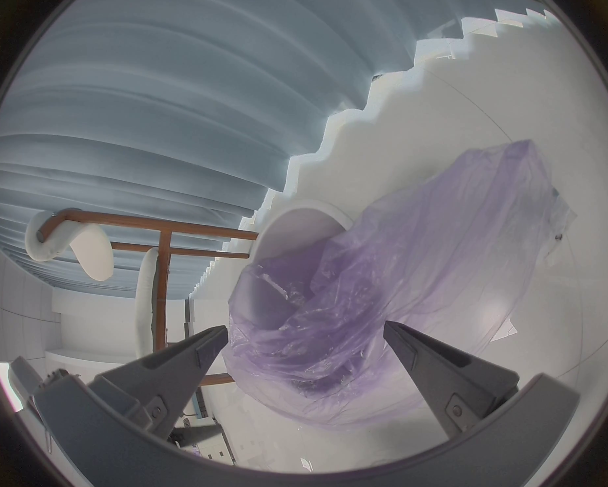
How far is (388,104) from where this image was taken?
0.346 metres

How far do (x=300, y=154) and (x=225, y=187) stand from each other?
1.010ft

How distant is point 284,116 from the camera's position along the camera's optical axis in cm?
39.6

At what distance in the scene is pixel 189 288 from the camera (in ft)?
5.874

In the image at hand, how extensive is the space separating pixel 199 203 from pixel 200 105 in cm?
36.1

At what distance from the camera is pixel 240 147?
0.470 metres

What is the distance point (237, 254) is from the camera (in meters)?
0.788

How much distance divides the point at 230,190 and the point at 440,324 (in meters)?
0.740

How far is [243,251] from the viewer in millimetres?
851

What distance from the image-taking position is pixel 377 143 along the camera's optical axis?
0.372 m

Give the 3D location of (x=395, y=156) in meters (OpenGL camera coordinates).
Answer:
(0.211, 0.201, -0.336)

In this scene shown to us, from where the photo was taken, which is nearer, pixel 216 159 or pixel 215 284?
pixel 216 159

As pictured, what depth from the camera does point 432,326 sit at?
0.223 meters

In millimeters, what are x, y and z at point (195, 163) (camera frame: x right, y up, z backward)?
(-317, 231, -416)

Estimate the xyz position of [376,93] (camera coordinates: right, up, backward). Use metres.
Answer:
(0.211, 0.444, -0.374)

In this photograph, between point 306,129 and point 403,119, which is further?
point 306,129

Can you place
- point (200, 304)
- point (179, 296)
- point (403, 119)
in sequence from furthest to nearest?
point (179, 296)
point (200, 304)
point (403, 119)

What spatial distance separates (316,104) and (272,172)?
264 mm

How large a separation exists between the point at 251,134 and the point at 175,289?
6.849 feet

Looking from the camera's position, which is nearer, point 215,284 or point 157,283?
point 157,283

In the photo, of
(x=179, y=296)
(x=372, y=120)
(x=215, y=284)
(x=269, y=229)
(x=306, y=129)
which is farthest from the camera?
(x=179, y=296)

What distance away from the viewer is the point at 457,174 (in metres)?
0.231

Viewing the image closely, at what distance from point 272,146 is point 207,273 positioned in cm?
131.8
